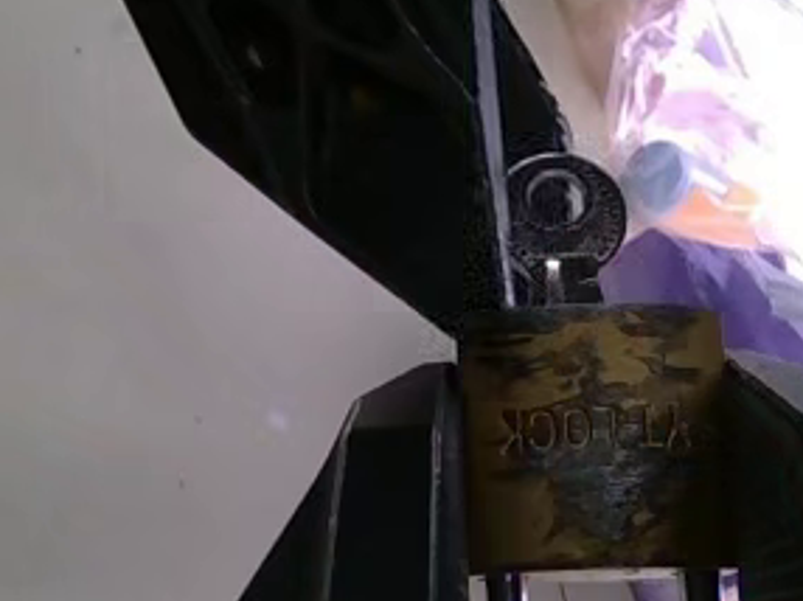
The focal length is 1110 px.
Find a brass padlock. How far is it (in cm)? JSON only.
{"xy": [591, 428], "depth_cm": 9.4}
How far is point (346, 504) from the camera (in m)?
0.073
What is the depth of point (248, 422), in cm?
25.0
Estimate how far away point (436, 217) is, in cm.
10.5
